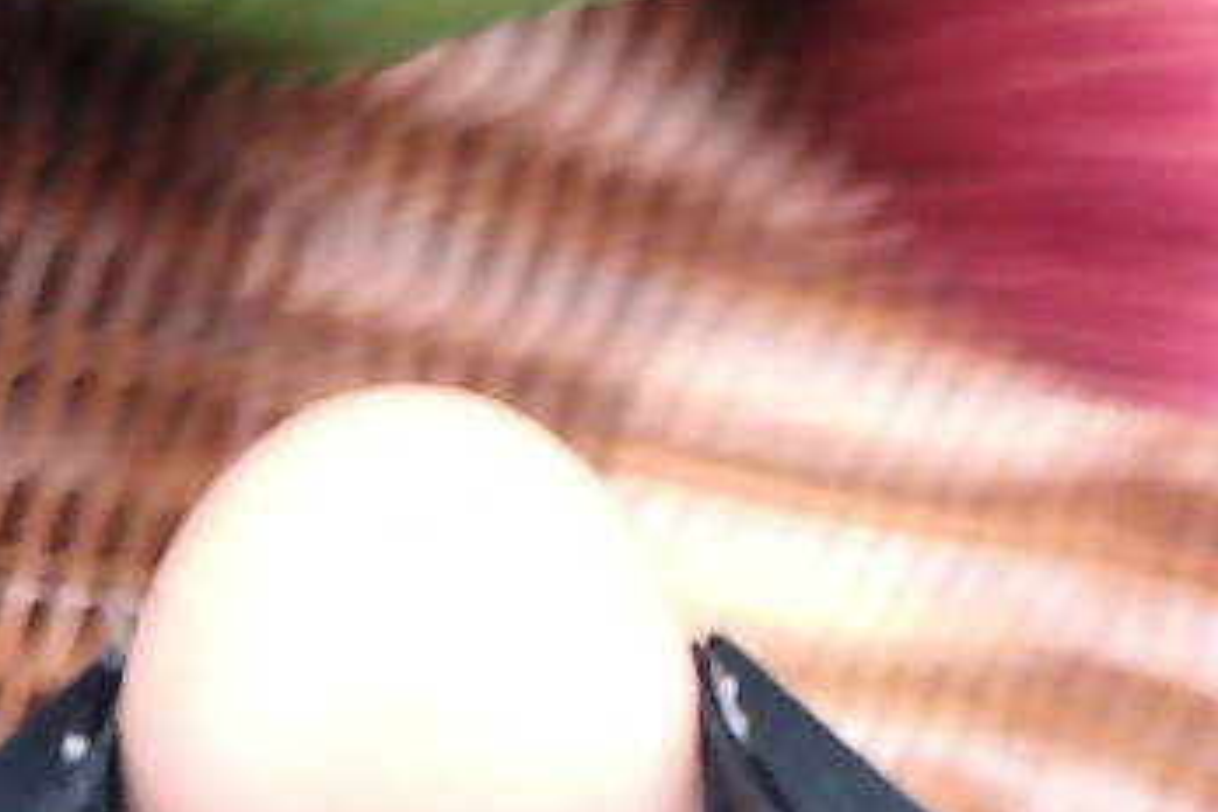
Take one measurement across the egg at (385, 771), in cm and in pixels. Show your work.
Actual span ≈ 4.0 cm
Opposite edges: (124, 771), (698, 771)
Span in pixels = 698 − 124 = 574 px
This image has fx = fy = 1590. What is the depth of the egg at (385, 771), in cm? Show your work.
Depth = focal length × actual span / span in pixels = 1590 × 4.0 / 574 = 11.1 cm
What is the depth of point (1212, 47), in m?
0.10
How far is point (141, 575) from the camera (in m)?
0.17
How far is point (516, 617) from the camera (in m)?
0.11
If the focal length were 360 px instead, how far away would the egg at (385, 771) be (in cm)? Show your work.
Depth = focal length × actual span / span in pixels = 360 × 4.0 / 574 = 2.5 cm
